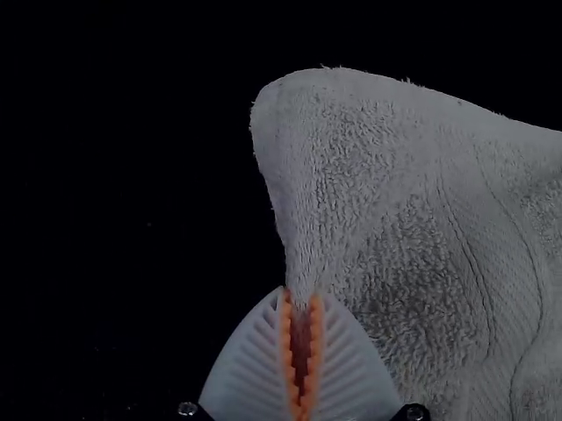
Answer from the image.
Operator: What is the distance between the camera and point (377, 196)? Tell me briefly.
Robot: From the viewpoint of this photo, point (377, 196) is 14.7 cm away.
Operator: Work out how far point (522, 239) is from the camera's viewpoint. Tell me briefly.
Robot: The range from the camera to point (522, 239) is 14.8 cm.
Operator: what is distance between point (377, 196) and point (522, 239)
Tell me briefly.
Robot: Point (522, 239) lies at a distance from point (377, 196) of about 5.3 cm.
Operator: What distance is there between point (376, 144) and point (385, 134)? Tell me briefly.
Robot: Taking depth into account, point (376, 144) and point (385, 134) are 0.5 cm apart.
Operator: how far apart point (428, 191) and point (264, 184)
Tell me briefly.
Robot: A string stretched from point (428, 191) to point (264, 184) would measure 5.2 cm.
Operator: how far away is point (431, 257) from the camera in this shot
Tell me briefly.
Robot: Along the camera's viewing axis, point (431, 257) is 14.4 cm out.
